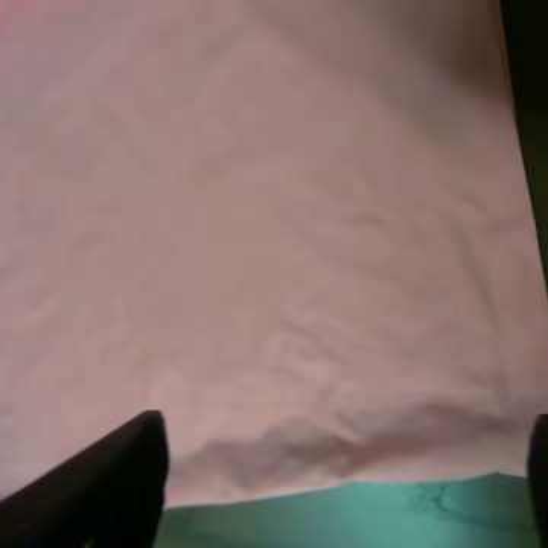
How far is the fingertip position from the garment @ (203, 229)?
[A] 16.9 cm [B] 37.0 cm [C] 11.5 cm [D] 25.0 cm
[A] 16.9 cm

